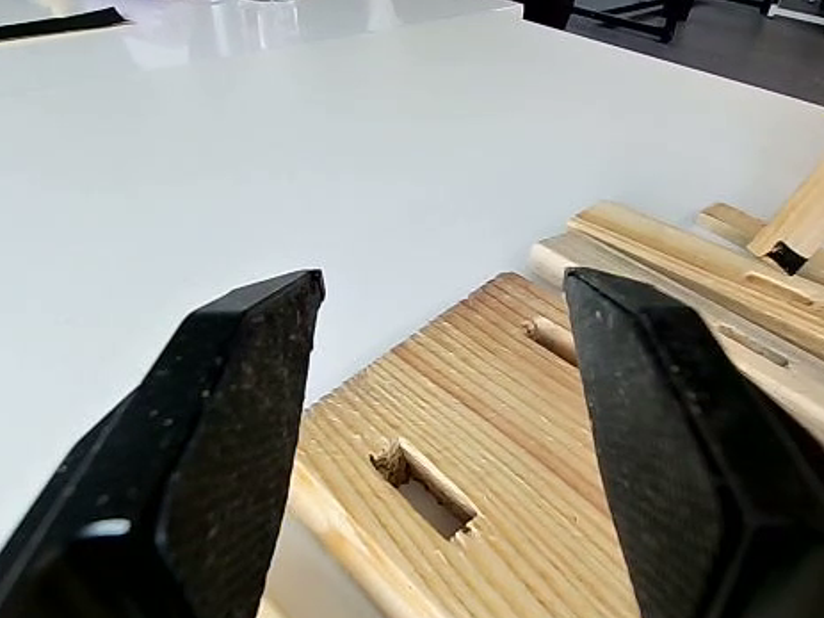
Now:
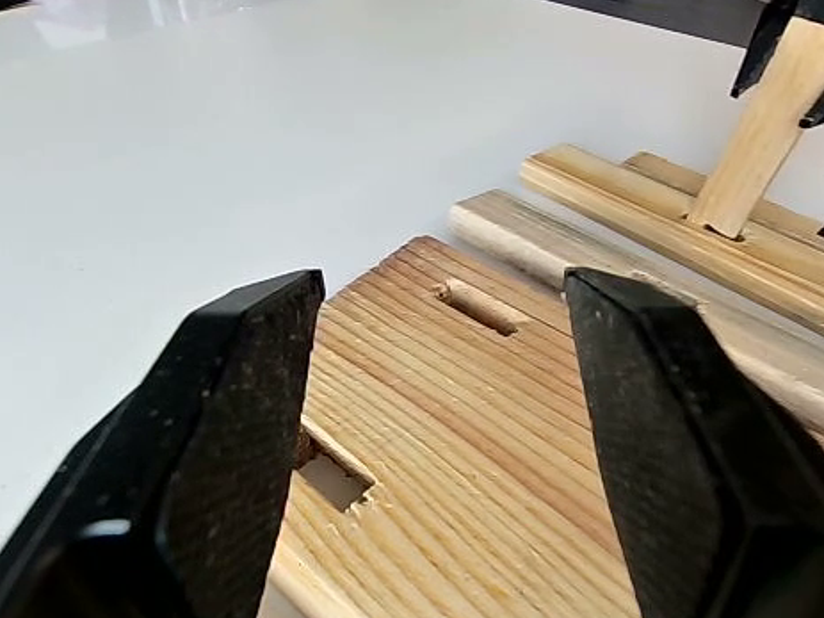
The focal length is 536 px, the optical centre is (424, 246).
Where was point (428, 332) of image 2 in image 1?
[519, 368]
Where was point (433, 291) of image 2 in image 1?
[521, 327]
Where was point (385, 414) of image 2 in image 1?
[483, 446]
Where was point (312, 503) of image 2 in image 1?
[419, 528]
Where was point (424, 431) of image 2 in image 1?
[522, 468]
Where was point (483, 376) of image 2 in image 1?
[576, 417]
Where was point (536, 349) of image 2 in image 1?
hidden
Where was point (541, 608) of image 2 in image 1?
out of view
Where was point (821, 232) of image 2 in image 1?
out of view
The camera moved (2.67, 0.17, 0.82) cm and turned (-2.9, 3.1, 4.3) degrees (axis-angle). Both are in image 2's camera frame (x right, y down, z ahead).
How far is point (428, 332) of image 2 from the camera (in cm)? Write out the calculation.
Same point in image 1: (519, 368)
Lens distortion: small
Without the rotation = (519, 368) rotated by (2.9, -3.1, -4.3) degrees = (496, 333)
Shift in x = 496 − 428 = 68 px
Pixels from centre = 496 − 424 = 72 px
Depth = (focal length × move right − pixels from centre × move ahead) ÷ shift = (536 × 2.67 − 72 × 0.82) ÷ 68 = (1431.12 − 59.04) ÷ 68 = 1372.08 ÷ 68 = 20.2 cm
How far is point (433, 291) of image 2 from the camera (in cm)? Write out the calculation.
Same point in image 1: (521, 327)
Lens distortion: small
Without the rotation = (521, 327) rotated by (2.9, -3.1, -4.3) degrees = (496, 293)
Shift in x = 496 − 433 = 63 px
Pixels from centre = 496 − 424 = 72 px
Depth = (focal length × move right − pixels from centre × move ahead) ÷ shift = (536 × 2.67 − 72 × 0.82) ÷ 63 = (1431.12 − 59.04) ÷ 63 = 1372.08 ÷ 63 = 21.8 cm
